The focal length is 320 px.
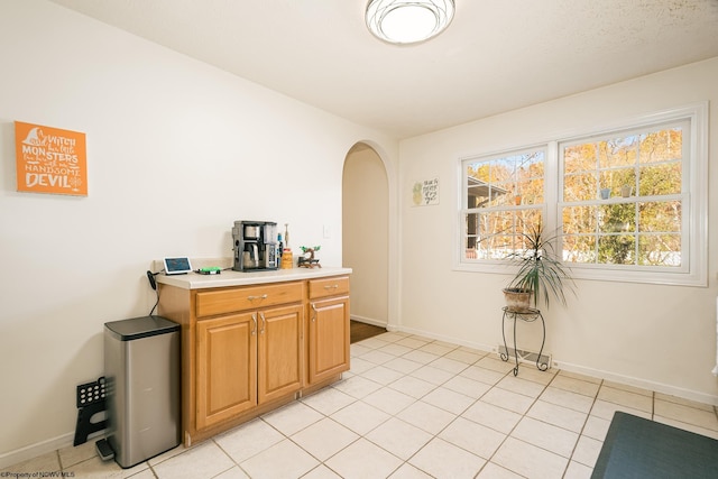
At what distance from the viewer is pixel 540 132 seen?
3.19 meters

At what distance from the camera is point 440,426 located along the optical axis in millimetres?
2092

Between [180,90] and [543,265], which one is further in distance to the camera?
[543,265]

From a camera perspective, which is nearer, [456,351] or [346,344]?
[346,344]

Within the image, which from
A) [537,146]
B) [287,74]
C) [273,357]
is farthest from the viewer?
[537,146]

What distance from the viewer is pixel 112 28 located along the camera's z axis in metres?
2.06

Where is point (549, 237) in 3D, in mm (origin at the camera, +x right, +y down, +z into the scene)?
(1896, -22, 3148)

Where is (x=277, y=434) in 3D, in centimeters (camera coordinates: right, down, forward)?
(-52, 124, 200)

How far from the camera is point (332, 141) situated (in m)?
3.48

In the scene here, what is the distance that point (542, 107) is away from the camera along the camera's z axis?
3.19 m

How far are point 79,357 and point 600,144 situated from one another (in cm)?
439

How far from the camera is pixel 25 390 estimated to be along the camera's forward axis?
176cm

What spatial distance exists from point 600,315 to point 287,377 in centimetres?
276

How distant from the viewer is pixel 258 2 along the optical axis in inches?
73.2

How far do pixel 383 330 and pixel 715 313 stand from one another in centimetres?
318

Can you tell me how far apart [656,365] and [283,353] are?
2985mm

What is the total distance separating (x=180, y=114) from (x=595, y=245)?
371cm

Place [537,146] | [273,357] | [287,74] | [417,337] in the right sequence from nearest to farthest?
[273,357]
[287,74]
[537,146]
[417,337]

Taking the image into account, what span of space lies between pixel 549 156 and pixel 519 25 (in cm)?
152

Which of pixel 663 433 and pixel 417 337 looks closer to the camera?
pixel 663 433

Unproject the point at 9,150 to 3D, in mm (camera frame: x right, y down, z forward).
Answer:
(-1919, -487, 1733)

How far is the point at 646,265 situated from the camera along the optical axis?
2697 mm

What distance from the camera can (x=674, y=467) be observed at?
1.71 meters
